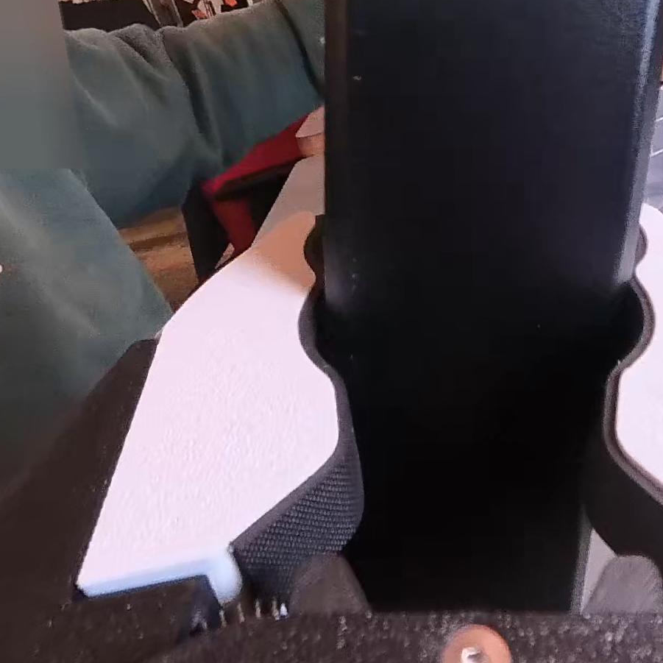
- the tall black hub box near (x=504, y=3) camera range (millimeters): 69
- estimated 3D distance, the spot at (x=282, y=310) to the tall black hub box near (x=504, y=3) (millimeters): 57
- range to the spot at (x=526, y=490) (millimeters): 102
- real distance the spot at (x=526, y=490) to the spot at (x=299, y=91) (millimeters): 460
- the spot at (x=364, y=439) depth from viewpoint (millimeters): 103
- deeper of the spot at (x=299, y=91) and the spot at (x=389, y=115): spot at (x=299, y=91)
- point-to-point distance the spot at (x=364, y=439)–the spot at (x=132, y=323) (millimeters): 321
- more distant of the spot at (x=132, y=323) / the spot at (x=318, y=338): spot at (x=132, y=323)
